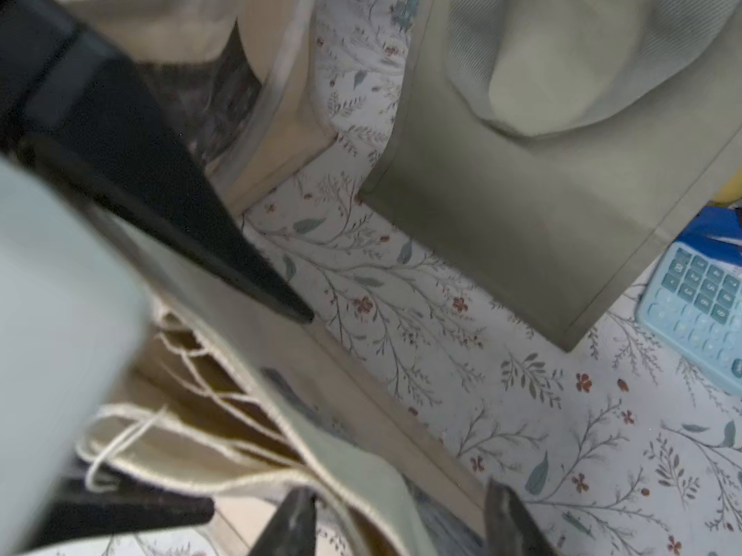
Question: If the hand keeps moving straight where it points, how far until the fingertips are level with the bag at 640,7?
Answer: 8.9 in from the fingertips.

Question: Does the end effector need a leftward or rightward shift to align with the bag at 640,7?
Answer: Pretty sure it's right.

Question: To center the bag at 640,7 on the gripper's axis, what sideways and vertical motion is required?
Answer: It's 5.1 in to the right and 3.3 in up in the gripper's frame.

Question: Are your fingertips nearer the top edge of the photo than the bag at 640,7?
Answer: No.

